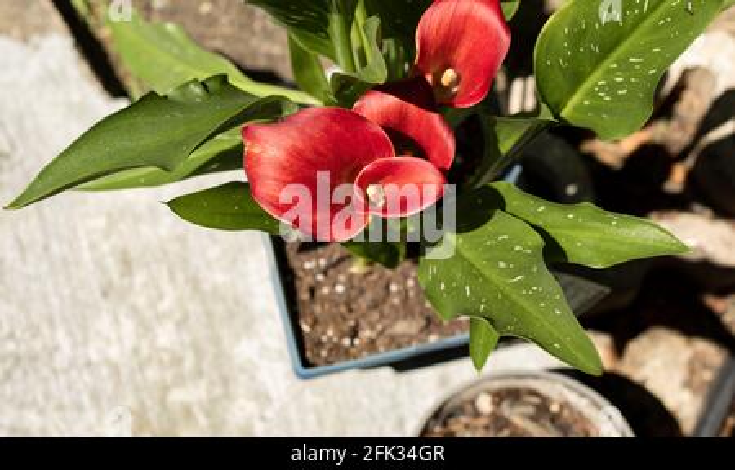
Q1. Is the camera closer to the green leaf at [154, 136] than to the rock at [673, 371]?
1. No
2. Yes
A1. 2

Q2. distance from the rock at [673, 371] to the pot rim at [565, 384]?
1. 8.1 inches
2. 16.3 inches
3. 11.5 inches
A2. 1

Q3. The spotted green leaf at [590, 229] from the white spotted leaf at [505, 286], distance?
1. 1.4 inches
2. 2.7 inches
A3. 2

